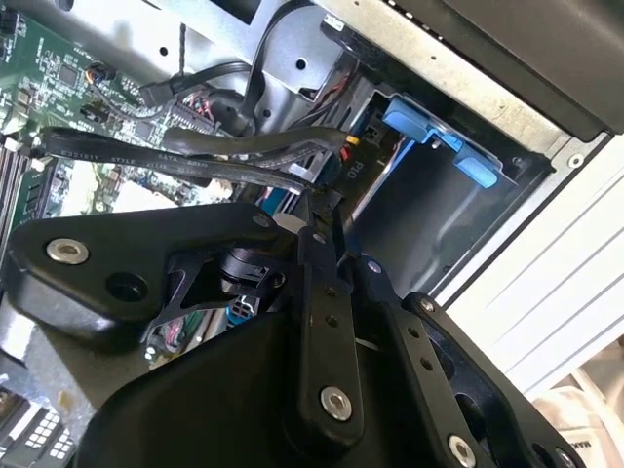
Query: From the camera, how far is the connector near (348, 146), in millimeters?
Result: 144 mm.
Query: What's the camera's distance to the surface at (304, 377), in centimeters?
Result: 6.6 cm.
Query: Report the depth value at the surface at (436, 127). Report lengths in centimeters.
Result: 14.6 cm.
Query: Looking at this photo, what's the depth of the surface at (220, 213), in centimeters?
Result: 10.4 cm.
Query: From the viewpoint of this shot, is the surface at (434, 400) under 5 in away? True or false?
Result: True.
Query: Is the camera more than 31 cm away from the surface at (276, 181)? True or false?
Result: False.
